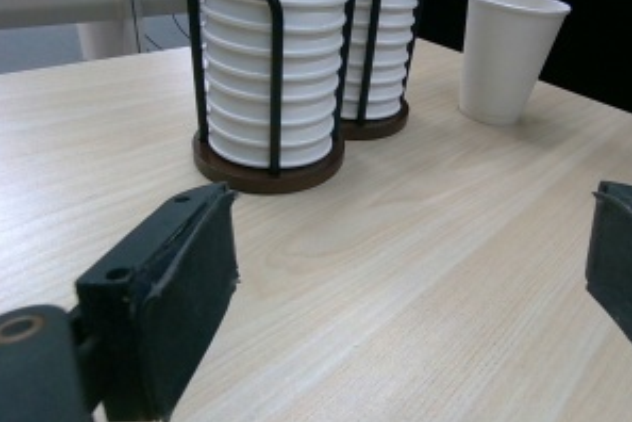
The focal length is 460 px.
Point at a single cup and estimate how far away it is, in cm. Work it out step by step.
Position in the image: (509, 54)
Opposite edges: (464, 55), (545, 61)
Size in pixels = √((545 − 464)² + (61 − 55)²) = 81 px
True size ≈ 6.9 cm
Distance = focal length × true size ÷ size in pixels = 460 × 6.9 ÷ 81 = 39.2 cm
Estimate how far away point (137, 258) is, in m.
0.068
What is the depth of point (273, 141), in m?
0.280
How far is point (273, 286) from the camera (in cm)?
23.1
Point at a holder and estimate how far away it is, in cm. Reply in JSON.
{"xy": [269, 182], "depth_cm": 29.0}
